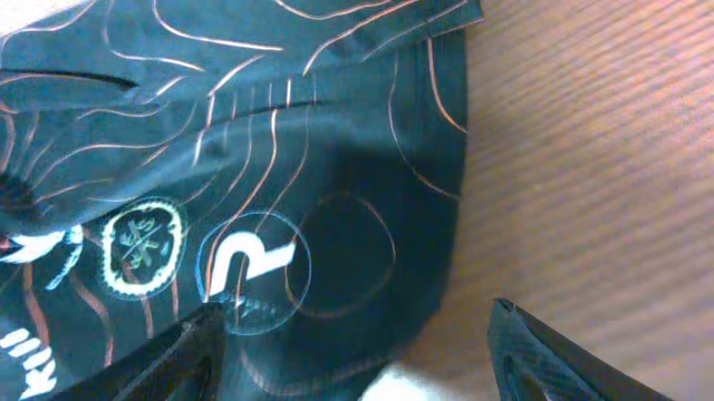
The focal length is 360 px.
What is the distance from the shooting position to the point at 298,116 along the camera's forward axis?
14.4 centimetres

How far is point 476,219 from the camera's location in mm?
126

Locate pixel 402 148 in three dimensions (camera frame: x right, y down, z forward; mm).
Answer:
(18, -19, 135)

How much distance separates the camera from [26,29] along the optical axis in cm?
18.1

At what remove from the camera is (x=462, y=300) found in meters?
0.122

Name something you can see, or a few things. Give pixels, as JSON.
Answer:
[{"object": "hem", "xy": [334, 256]}]

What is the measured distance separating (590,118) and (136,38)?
0.194 m

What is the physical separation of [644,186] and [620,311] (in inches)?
1.61

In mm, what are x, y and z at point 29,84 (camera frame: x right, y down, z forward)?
(-159, -57, 176)

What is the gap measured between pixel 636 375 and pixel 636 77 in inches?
3.82

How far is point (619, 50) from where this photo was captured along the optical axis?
0.410ft

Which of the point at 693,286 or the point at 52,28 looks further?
the point at 52,28

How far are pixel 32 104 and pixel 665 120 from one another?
0.267m

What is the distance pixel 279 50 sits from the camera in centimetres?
15.1

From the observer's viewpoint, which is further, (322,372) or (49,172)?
(49,172)

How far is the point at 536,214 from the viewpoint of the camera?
122mm

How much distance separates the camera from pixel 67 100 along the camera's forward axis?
0.566 feet

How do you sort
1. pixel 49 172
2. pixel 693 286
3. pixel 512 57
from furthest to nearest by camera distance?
pixel 49 172 → pixel 512 57 → pixel 693 286
